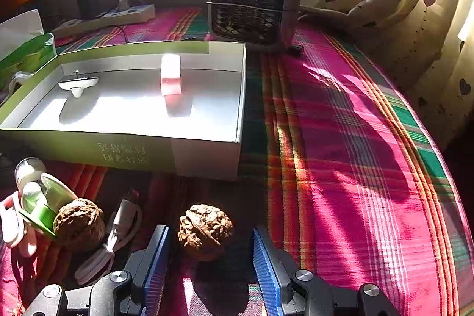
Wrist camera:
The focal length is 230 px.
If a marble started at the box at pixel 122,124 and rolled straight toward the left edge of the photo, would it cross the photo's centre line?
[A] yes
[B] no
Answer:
B
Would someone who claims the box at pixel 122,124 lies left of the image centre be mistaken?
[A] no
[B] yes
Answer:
A
